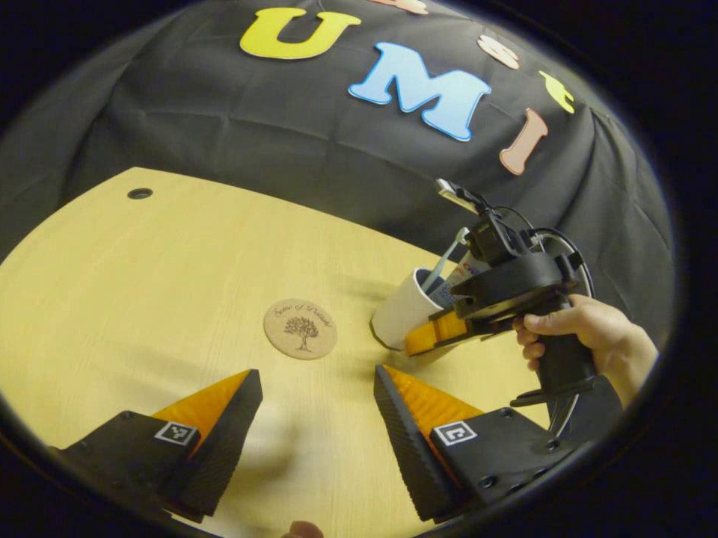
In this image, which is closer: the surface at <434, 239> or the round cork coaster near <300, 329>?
round cork coaster near <300, 329>
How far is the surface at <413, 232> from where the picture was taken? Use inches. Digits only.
30.0
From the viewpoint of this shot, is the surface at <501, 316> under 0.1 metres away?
nope
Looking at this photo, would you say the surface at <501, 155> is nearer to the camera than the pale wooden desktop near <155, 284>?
nope
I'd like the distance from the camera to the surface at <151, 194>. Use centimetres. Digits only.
34.2
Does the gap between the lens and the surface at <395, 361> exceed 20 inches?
nope
